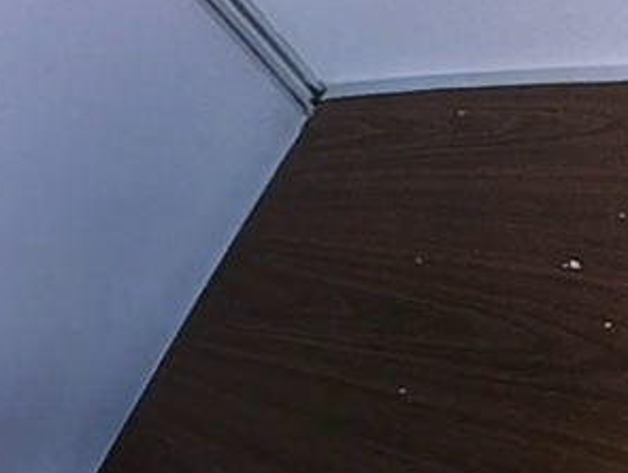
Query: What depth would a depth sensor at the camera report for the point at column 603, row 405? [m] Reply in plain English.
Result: The depth of the point at column 603, row 405 is 0.380 m.
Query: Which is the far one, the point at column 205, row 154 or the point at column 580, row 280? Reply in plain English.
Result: Depth comparison of the point at column 205, row 154 and the point at column 580, row 280: the farther is the point at column 205, row 154.
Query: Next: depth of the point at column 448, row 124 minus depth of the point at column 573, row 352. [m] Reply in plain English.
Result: The point at column 448, row 124 is farther from the camera than the point at column 573, row 352 by 0.209 m.
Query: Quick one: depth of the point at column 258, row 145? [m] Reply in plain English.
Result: From the viewpoint of this photo, the point at column 258, row 145 is 0.798 m away.
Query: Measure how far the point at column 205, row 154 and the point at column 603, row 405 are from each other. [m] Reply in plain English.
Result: The segment joining the point at column 205, row 154 and the point at column 603, row 405 has a length of 0.499 m.
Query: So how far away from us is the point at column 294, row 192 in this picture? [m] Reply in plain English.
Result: The distance between the lens and the point at column 294, row 192 is 0.694 m.
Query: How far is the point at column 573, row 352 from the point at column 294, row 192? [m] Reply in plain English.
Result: The point at column 294, row 192 lies at a distance from the point at column 573, row 352 of about 0.348 m.
